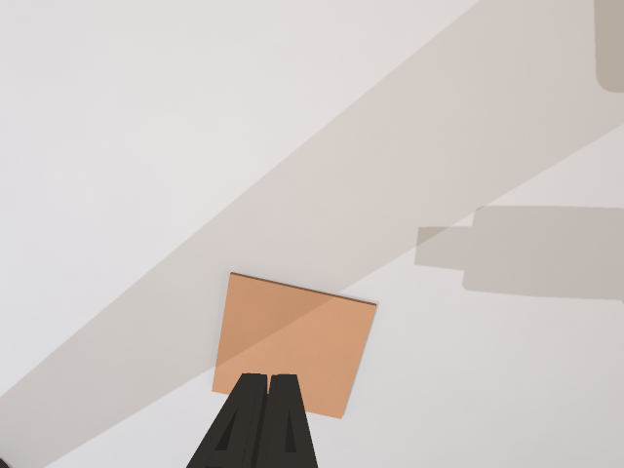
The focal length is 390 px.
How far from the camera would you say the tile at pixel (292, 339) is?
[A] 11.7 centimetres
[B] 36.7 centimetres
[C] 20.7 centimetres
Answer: [C] 20.7 centimetres
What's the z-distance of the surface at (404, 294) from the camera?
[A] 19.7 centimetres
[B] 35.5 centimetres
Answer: [A] 19.7 centimetres
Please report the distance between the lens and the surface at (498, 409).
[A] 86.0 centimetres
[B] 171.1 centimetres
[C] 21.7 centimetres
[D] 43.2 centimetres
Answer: [C] 21.7 centimetres
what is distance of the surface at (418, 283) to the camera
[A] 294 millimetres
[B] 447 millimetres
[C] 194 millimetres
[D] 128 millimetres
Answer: [C] 194 millimetres
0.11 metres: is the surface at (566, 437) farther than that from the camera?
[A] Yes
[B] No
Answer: [A] Yes
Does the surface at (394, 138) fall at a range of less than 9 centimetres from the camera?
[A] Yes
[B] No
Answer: [B] No
